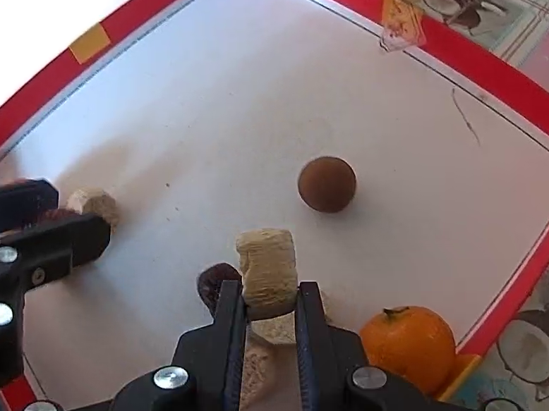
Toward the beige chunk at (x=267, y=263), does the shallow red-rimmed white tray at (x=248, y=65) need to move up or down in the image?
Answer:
Down.
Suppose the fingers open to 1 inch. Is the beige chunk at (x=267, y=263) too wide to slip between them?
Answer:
No.
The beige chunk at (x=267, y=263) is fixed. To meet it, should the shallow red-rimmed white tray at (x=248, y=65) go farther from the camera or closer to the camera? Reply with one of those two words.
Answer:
Closer.
